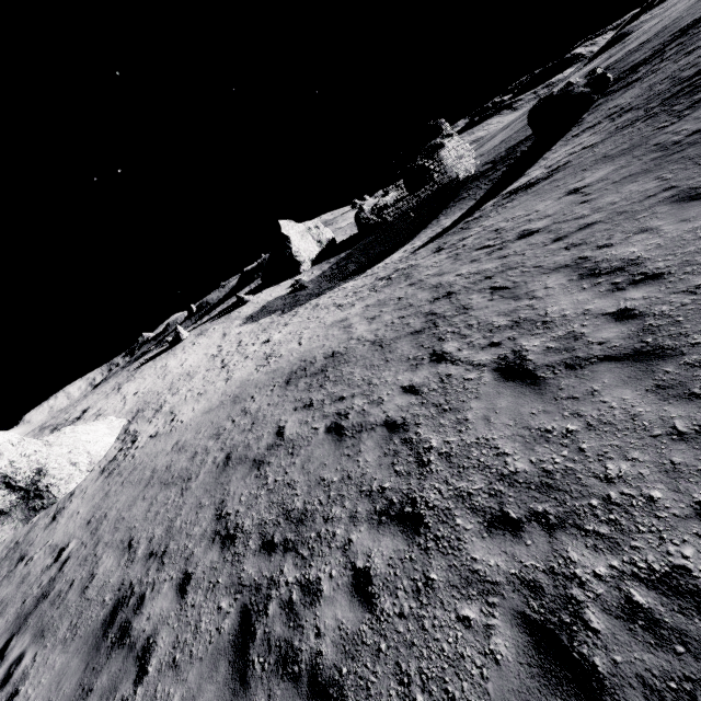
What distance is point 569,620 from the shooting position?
3.11 metres

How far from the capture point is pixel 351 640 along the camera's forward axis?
4070 mm

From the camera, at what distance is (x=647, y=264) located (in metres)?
6.51

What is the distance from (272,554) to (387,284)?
1624 centimetres

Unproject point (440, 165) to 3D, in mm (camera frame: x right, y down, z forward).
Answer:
(9483, -19368, 36781)

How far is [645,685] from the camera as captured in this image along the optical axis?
8.44 ft

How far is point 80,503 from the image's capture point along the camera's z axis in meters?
13.6

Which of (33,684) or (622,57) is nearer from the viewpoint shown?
(33,684)

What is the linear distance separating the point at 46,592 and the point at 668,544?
13490 millimetres

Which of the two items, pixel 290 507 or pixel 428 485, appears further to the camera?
pixel 290 507

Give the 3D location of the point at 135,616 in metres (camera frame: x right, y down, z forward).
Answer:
(-4.10, 5.06, 6.68)

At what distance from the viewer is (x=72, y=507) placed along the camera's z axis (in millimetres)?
13578

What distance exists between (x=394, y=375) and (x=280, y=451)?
347 cm

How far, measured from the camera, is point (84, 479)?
1577 centimetres

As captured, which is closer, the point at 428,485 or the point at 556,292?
the point at 428,485

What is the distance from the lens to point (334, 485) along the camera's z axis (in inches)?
259

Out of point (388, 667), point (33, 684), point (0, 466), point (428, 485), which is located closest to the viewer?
point (388, 667)

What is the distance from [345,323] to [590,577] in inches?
551

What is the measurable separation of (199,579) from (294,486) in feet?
7.53

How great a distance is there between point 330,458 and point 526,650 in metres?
4.74

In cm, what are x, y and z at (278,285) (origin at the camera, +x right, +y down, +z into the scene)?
(-961, -873, 4697)

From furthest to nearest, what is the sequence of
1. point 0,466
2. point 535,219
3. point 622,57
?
point 622,57
point 0,466
point 535,219

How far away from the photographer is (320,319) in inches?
846
